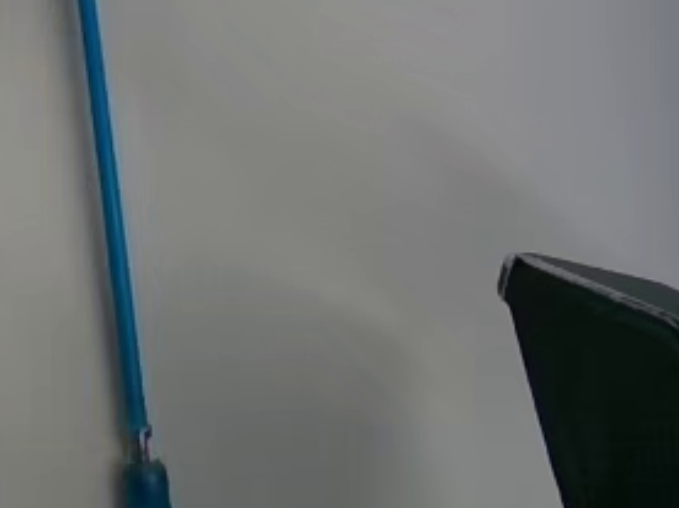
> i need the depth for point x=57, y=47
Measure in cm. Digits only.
12.2
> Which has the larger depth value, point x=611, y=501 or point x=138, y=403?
point x=138, y=403
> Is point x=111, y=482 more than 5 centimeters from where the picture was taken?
yes
